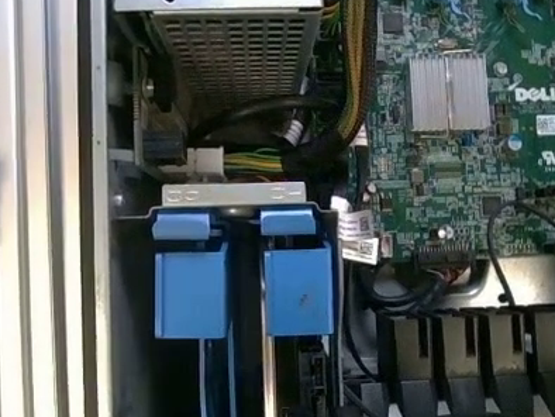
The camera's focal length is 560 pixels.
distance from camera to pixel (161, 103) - 8 inches
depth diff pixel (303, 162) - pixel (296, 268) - 3 inches
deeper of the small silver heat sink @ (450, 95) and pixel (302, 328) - the small silver heat sink @ (450, 95)
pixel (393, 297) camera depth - 12 inches
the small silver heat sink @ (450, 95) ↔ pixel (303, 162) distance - 4 inches
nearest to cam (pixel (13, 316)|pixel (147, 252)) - pixel (147, 252)
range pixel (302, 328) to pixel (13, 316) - 9 inches
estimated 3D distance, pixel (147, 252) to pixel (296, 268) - 2 inches
